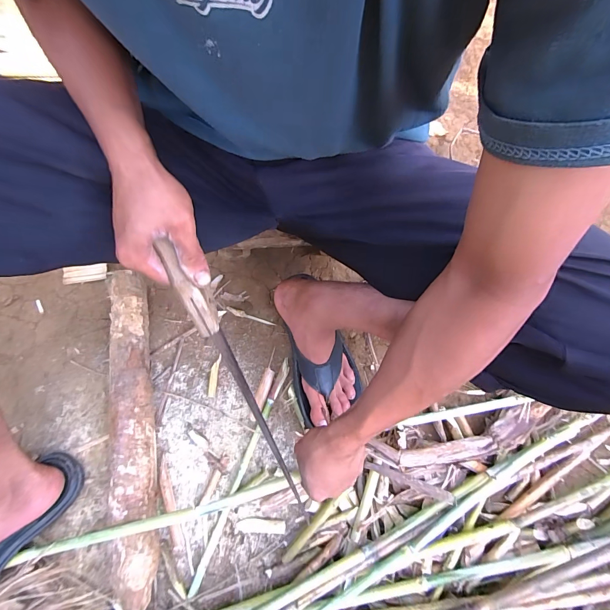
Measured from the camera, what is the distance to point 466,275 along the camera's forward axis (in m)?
0.264

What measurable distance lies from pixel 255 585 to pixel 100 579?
22.6 cm

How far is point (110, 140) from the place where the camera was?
10.93 inches

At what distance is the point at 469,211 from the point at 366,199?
0.470ft

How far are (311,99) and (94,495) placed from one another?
62.2 centimetres

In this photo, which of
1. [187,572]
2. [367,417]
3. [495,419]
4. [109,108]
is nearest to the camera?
[109,108]

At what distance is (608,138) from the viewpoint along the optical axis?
5.71 inches

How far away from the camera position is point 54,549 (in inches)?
17.60

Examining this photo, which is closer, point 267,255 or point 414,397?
point 414,397

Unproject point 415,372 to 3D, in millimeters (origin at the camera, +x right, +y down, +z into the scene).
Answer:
(100, 61, 300)

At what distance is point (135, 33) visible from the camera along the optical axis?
222mm

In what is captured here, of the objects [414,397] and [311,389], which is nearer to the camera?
[414,397]

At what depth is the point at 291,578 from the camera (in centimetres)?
47.1

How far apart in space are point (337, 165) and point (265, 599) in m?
0.551

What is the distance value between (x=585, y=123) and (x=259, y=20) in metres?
0.171

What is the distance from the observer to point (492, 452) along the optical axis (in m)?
0.499

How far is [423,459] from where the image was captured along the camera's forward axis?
0.480 metres

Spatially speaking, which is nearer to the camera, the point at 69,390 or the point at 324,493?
the point at 324,493

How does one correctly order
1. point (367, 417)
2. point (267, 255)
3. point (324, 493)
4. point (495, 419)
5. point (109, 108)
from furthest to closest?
1. point (267, 255)
2. point (495, 419)
3. point (324, 493)
4. point (367, 417)
5. point (109, 108)

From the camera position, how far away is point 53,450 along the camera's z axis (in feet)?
1.759

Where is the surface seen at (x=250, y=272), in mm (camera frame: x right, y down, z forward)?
(-105, -62, 644)

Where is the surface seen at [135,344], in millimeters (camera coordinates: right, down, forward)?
(-276, 65, 540)
